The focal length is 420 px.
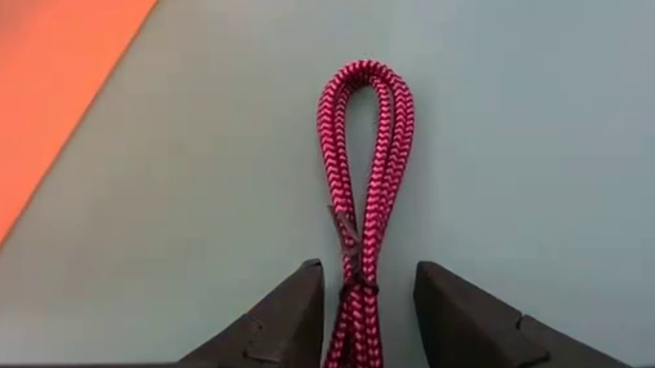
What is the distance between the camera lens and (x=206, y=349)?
6.1 cm

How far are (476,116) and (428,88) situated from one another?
18 millimetres

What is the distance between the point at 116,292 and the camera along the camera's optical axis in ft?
0.395

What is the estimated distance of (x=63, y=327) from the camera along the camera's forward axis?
120 mm

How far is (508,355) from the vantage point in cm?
6.0

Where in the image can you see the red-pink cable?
(363, 163)

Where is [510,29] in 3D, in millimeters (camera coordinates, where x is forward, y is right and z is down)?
(143, 62, -53)

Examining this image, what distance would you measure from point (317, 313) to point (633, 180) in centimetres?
9.9

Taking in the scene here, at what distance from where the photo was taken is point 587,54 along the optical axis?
0.443 ft

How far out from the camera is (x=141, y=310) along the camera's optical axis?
0.390ft

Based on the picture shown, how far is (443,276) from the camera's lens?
0.308 ft

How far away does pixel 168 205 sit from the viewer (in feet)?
0.427

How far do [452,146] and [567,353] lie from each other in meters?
0.078

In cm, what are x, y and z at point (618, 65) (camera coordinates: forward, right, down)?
(13.2, 9.2, -3.8)

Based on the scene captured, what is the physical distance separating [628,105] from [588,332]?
0.071m

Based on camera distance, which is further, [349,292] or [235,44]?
[235,44]
